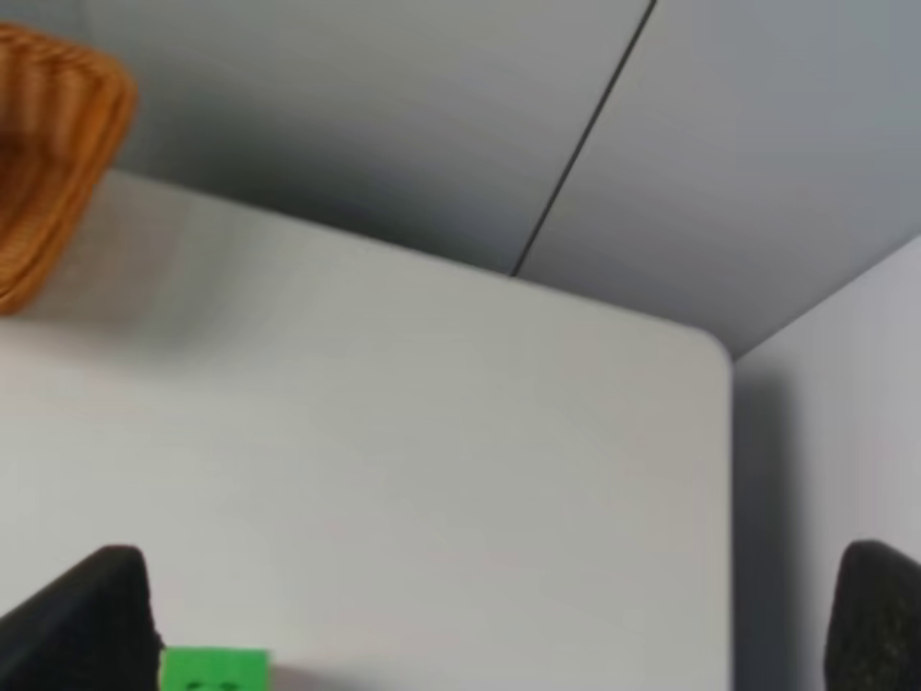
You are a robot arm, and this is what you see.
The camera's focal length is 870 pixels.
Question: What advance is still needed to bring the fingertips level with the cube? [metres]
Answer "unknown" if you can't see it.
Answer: 0.256 metres along the approach axis.

